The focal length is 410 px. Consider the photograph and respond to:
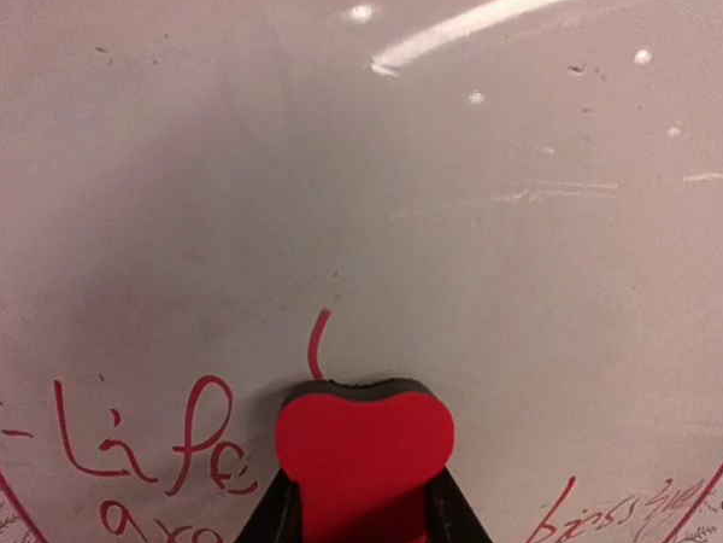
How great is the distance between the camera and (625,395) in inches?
4.15

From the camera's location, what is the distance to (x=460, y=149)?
7.9cm

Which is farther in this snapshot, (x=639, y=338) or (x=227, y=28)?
(x=639, y=338)

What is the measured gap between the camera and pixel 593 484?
12.0 centimetres

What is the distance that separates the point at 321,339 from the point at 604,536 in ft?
0.553

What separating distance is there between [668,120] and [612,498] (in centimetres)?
13.9

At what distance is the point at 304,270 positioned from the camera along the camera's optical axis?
0.278 ft

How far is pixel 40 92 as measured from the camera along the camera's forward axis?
0.067m

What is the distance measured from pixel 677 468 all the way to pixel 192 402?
19.1 cm

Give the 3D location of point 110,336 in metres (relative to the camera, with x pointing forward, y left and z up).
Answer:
(0.086, 0.061, -0.016)

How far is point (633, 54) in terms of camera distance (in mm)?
72

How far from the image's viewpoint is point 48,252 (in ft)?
0.257

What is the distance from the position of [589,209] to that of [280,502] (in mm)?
92

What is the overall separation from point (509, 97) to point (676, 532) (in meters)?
0.259

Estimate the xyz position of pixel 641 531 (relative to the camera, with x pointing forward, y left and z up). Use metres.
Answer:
(0.147, -0.143, -0.133)

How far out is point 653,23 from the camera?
69mm

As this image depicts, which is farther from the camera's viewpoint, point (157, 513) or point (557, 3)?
point (157, 513)

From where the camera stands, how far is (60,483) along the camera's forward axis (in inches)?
3.90

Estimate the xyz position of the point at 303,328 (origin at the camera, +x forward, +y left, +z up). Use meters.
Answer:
(0.089, 0.013, -0.013)

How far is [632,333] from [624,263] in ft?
0.075

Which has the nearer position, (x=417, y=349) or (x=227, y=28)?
(x=227, y=28)
